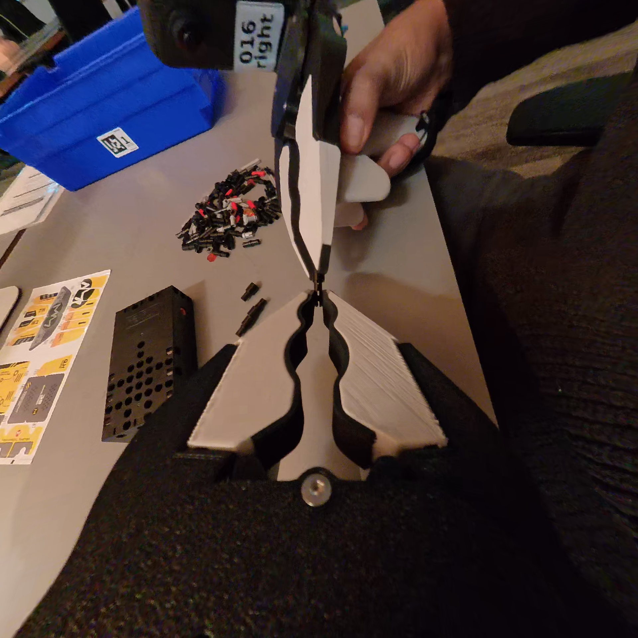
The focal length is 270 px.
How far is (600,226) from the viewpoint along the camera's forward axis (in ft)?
0.44

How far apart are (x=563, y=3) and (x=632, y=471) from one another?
0.24 metres

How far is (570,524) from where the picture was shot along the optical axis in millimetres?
107

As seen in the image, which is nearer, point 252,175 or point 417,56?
point 417,56

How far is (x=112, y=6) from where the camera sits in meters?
3.58

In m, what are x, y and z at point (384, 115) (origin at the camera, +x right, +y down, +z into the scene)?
(0.047, -0.145, 0.191)

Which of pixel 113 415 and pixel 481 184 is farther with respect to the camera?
pixel 481 184

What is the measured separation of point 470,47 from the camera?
16.7 cm

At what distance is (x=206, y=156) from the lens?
349 millimetres

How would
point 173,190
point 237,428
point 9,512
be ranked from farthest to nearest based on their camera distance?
point 173,190 > point 9,512 > point 237,428

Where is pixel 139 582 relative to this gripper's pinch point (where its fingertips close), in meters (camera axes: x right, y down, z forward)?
(-0.027, 0.055, -0.112)

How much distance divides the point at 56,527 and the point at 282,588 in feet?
0.81

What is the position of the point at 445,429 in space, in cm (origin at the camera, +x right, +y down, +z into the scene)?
(3.2, 2.8, 6.8)

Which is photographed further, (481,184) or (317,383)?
(481,184)

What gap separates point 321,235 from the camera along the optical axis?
143 millimetres

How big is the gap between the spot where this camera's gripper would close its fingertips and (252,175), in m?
0.21

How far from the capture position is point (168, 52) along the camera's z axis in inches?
6.26

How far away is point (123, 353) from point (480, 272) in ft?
0.85

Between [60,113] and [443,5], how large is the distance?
0.44 meters

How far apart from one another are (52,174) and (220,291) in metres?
0.40

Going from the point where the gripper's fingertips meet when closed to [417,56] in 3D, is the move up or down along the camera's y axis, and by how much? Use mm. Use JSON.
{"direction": "up", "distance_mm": 144}

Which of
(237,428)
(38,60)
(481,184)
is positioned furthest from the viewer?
(38,60)

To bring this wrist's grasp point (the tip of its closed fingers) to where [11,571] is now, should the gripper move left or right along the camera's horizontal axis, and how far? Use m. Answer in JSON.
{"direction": "left", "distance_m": 0.206}

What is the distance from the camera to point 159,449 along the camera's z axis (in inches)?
2.46

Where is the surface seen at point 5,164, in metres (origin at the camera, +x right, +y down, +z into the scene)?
(-3.627, -1.790, 3.097)

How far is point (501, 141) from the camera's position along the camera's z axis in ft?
3.74

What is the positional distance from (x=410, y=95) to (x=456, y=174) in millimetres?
148
